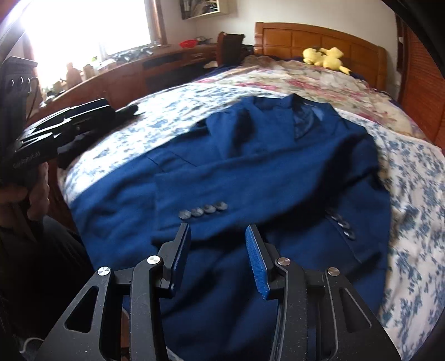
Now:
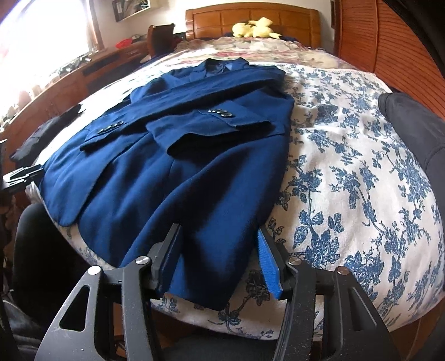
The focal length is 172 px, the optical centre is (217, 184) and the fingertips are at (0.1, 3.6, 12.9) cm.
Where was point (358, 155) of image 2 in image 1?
[418, 280]
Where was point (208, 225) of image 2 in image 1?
out of view
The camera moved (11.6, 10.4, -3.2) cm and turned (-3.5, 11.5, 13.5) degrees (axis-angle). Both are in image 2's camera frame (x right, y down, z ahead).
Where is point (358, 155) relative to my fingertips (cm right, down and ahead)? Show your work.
Match in image 1: (418, 280)
Lens distortion: too large to triangulate
Estimated depth: about 17.0 cm
Right of the camera: about 18.8 cm
Down from the camera: about -3.8 cm
From the fingertips = (right, down, depth) - fingertips = (18.8, -3.8, 17.0) - (0.1, 3.6, 12.9) = (18.7, -7.4, 4.1) cm
If I closed now, would that point be between the fingertips? no
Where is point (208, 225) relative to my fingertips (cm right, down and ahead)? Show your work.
Match in image 1: out of view, so can't triangulate
Estimated depth: about 12.1 cm
Right of the camera = (x - centre x) * depth / focal length = (208 - 217) * 12.1 / 172 = -0.6 cm
Down from the camera = (y - centre y) * depth / focal length = (225 - 184) * 12.1 / 172 = 2.9 cm
From the fingertips = (right, down, depth) - fingertips = (-0.6, 2.9, 12.1) - (0.1, 3.6, 12.9) = (-0.7, -0.7, -0.8) cm
If I closed now, would that point be between the fingertips? yes
